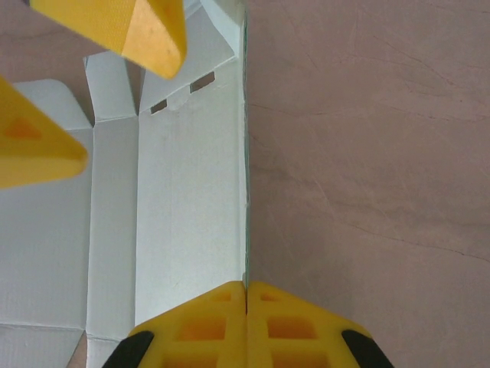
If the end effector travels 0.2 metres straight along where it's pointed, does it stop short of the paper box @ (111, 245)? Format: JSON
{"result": false}

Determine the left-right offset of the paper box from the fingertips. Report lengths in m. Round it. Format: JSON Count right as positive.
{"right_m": -0.09}

